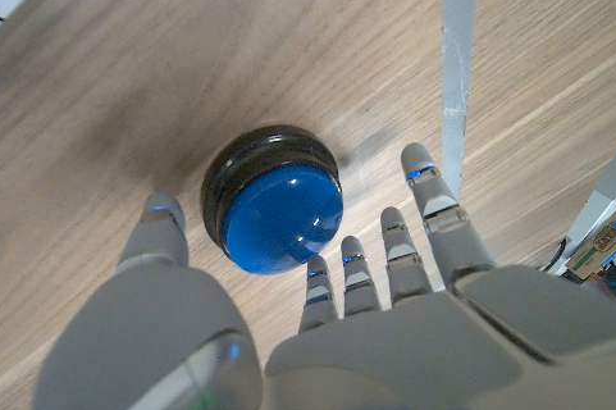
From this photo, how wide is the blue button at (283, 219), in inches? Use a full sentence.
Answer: The physical width of the blue button at (283, 219) comes out to 2.7in.
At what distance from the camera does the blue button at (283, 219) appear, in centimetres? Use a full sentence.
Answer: In camera coordinates, the blue button at (283, 219) has a depth of 15.6cm.
